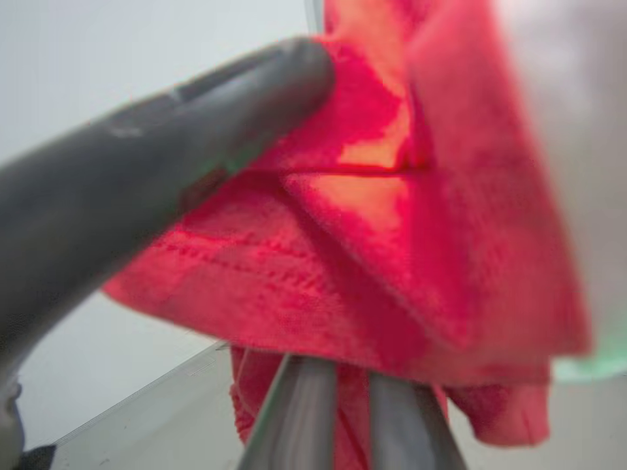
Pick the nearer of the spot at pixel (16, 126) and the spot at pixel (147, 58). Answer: the spot at pixel (16, 126)
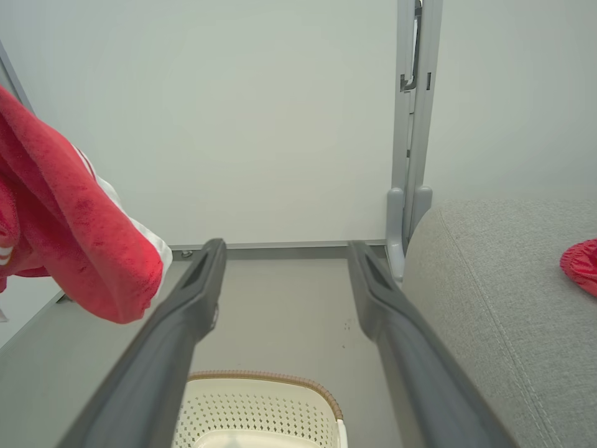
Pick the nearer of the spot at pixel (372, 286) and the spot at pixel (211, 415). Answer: the spot at pixel (372, 286)
